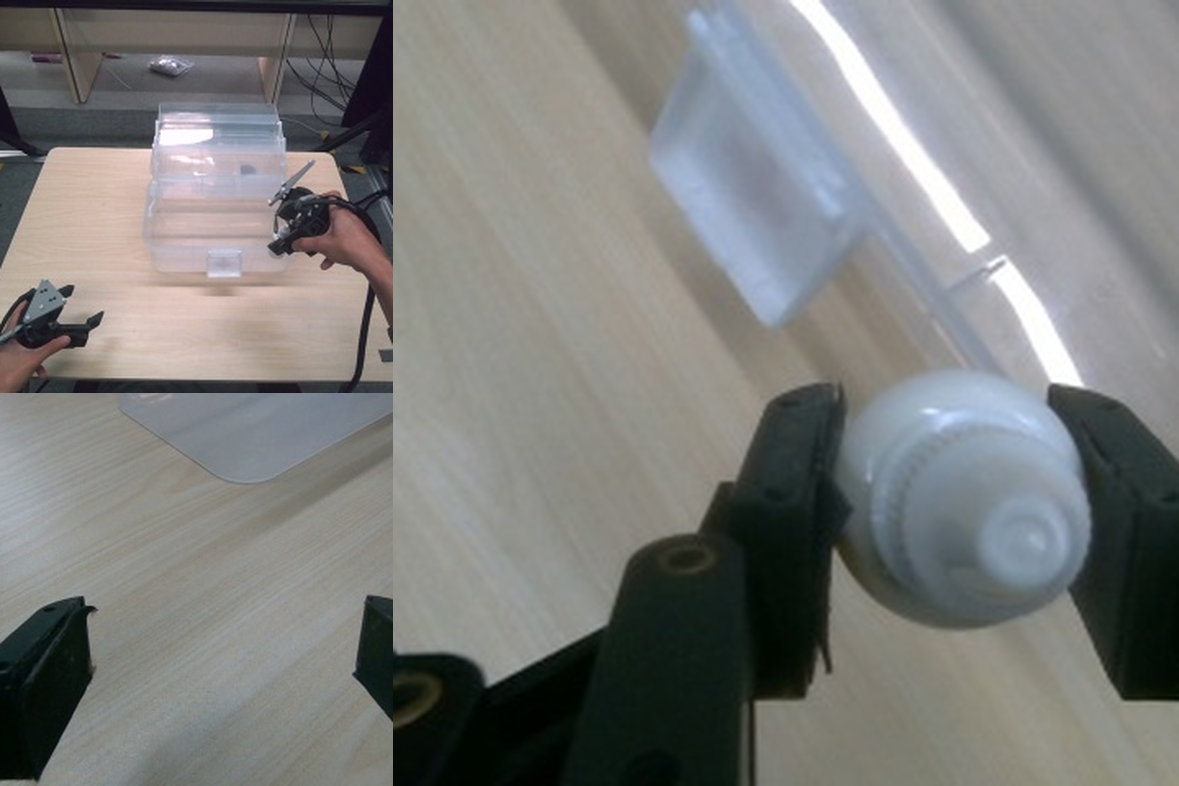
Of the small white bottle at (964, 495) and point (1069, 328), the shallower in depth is the small white bottle at (964, 495).
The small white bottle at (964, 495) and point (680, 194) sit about 171 millimetres from each other.
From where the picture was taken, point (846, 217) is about 168 millimetres away.
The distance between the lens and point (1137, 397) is 249 millimetres.
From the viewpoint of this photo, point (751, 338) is 265 millimetres away.
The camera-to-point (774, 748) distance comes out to 253 millimetres.
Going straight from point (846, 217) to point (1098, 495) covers 105 millimetres.
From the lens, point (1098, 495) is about 80 millimetres away.
